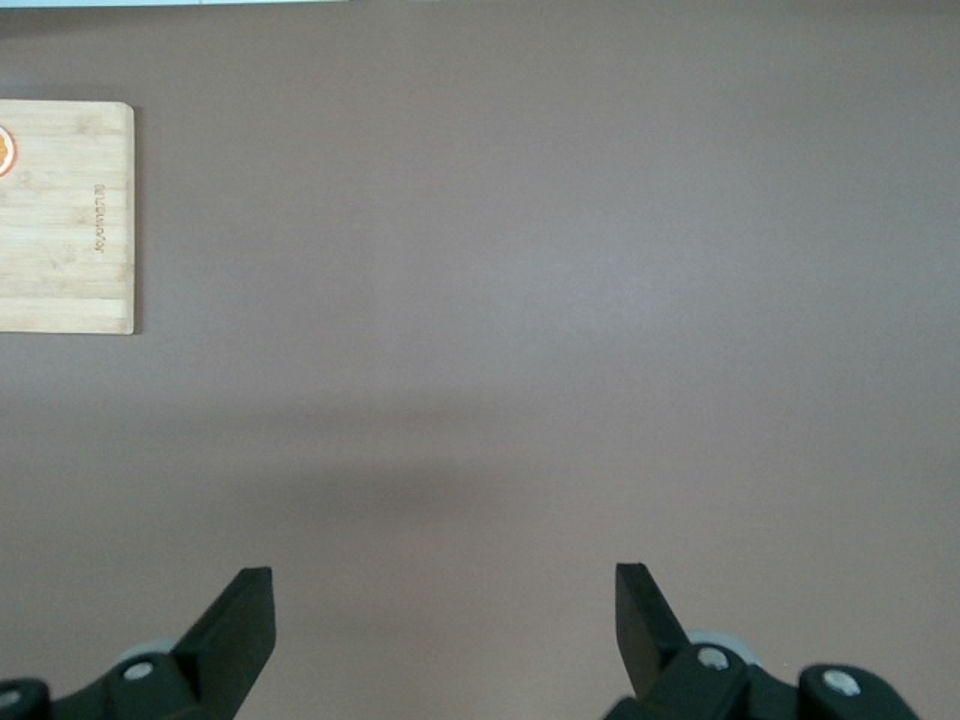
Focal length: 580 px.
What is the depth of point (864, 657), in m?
0.608
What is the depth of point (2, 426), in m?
0.626
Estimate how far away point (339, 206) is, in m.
0.605
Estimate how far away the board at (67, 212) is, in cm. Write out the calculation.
Physical span ≈ 23.7 cm
Opposite edges: (67, 102), (67, 332)
Span in the image = 332 - 102 = 230 px
Depth = focal length * physical span / span in the image = 580 * 23.7 / 230 = 59.8 cm
